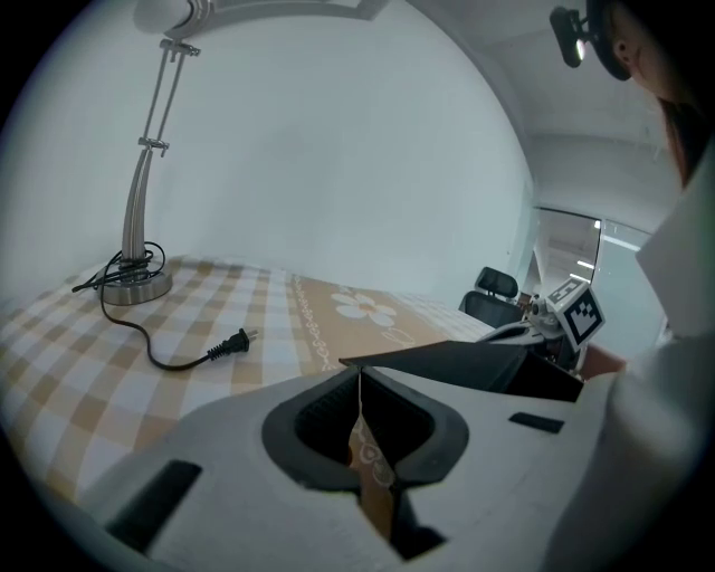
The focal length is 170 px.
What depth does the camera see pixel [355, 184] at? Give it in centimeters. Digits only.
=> 47.4
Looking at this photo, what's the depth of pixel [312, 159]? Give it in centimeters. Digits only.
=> 39.4
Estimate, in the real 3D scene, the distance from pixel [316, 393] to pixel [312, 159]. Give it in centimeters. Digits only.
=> 52.5
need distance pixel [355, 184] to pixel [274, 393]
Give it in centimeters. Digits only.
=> 54.5
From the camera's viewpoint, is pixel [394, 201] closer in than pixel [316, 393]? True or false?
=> False
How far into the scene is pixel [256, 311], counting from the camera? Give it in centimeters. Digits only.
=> 26.0
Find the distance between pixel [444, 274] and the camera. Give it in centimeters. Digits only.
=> 82.3
